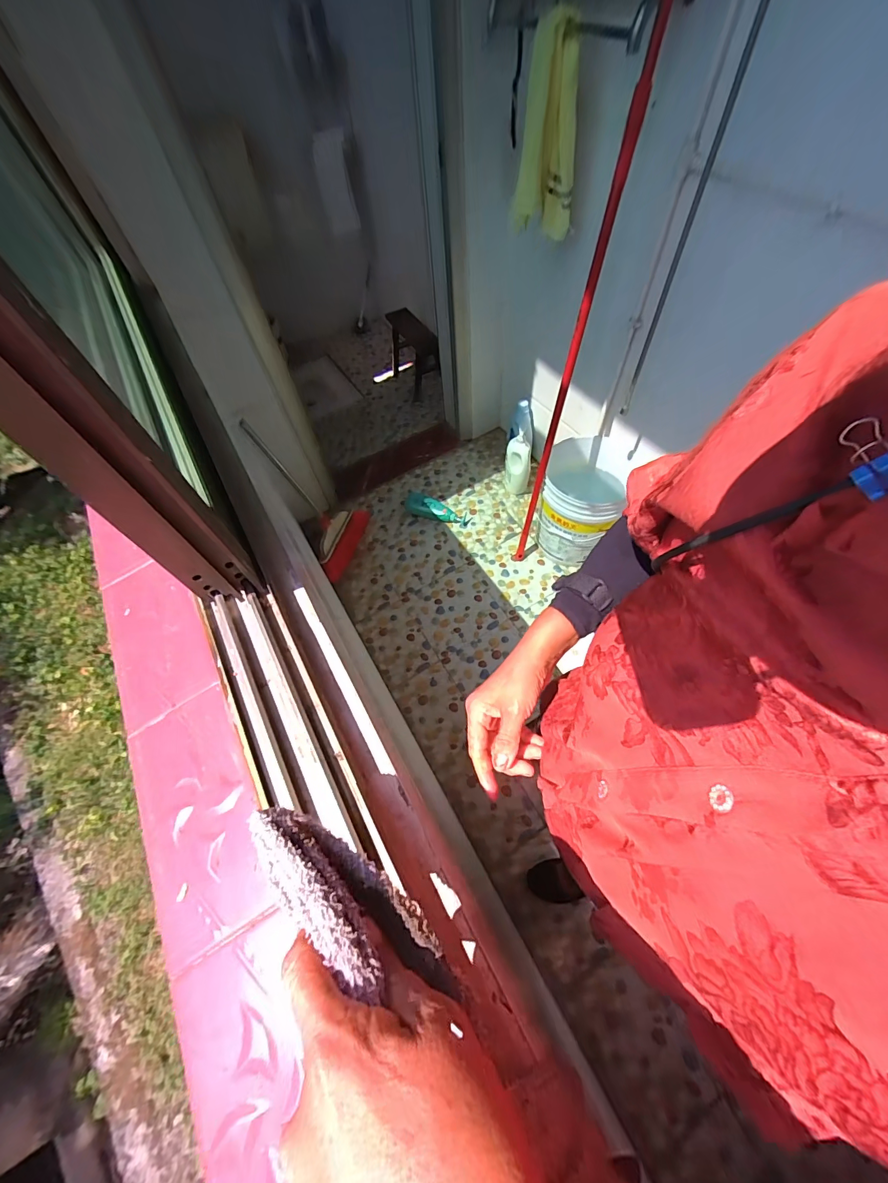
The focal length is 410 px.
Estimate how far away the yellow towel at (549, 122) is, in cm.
101.4
